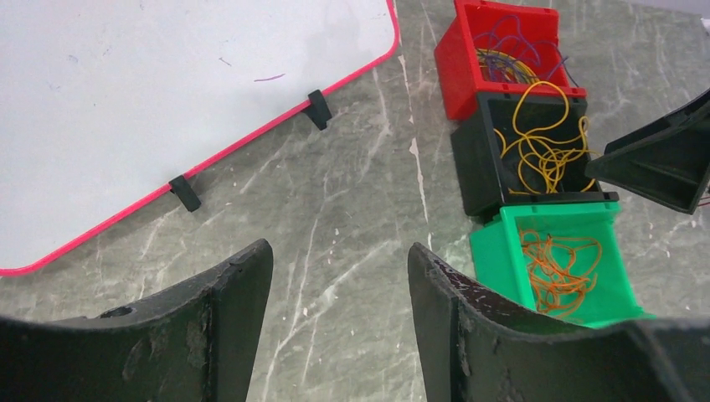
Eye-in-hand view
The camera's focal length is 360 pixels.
- gripper tip distance to the adjoining green bin located at [568, 219]: 0.32 m
- tool tip to the black bin located at [486, 172] along axis: 0.17 m
- the black bin located at [486, 172] horizontal side vs hand: Right
